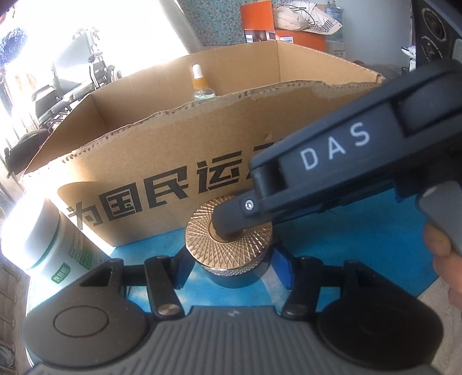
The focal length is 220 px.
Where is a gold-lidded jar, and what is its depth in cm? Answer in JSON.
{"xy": [236, 254], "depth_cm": 12.3}
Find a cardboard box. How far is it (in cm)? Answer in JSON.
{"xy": [129, 177], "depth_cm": 14.0}
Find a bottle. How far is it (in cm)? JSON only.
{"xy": [202, 91], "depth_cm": 27.1}
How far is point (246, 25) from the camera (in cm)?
122.6
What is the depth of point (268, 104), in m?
0.128
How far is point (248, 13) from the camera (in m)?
1.117
